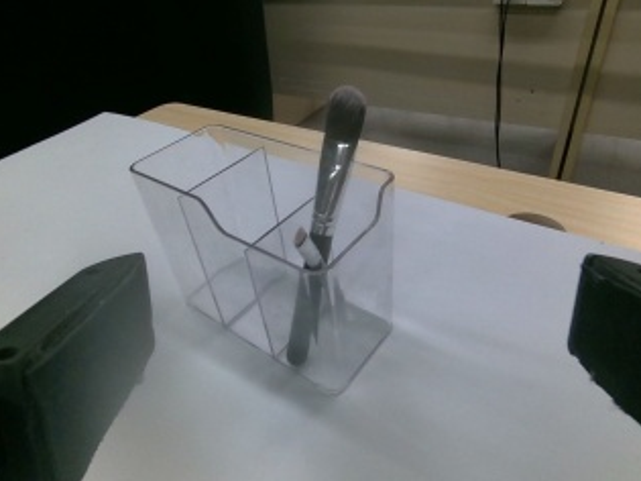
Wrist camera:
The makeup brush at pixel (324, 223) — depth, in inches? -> 8.4 inches.
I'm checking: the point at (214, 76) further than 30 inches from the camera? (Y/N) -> Y.
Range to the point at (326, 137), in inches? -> 8.2 inches.
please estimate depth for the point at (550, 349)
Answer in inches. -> 9.2 inches.
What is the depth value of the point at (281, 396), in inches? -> 9.0 inches.
